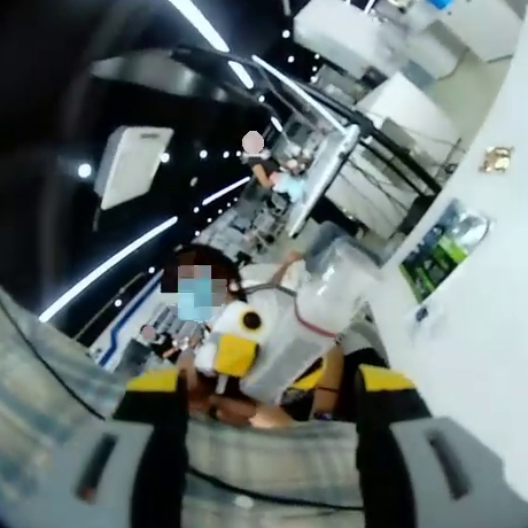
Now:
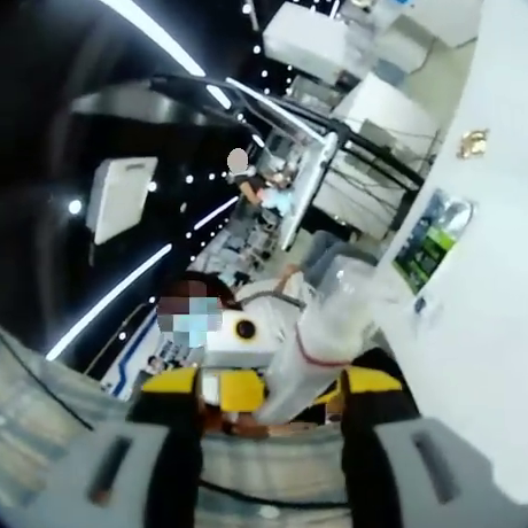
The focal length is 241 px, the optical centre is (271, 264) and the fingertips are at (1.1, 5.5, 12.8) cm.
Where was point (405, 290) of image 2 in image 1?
[409, 297]
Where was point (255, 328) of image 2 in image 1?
[261, 322]
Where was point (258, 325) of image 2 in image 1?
[264, 319]
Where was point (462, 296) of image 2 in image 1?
[467, 307]
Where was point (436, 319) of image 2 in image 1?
[438, 330]
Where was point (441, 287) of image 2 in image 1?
[447, 298]
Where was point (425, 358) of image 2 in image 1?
[423, 366]
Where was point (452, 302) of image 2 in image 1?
[457, 313]
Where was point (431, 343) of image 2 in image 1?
[430, 352]
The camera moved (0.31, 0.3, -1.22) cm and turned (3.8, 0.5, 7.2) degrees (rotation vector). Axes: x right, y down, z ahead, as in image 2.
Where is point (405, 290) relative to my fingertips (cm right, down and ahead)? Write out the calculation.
Match in image 1: (409, 297)
Lens distortion: too large to triangulate
Estimated depth ≈ 31.8 cm
Right of the camera ≈ 20.0 cm
Down from the camera ≈ 4.0 cm
Offset = (right, down, depth) - fingertips = (20.0, 4.0, 31.8) - (1.1, 5.5, 12.8) = (18.9, -1.5, 19.0) cm
Would the fingertips close on that exact spot? no
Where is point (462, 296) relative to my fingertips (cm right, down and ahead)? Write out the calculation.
Match in image 1: (467, 307)
Lens distortion: too large to triangulate
Estimated depth ≈ 21.0 cm
Right of the camera ≈ 21.8 cm
Down from the camera ≈ 3.7 cm
Offset = (right, down, depth) - fingertips = (21.8, 3.7, 21.0) - (1.1, 5.5, 12.8) = (20.7, -1.8, 8.2) cm
Would the fingertips close on that exact spot? no
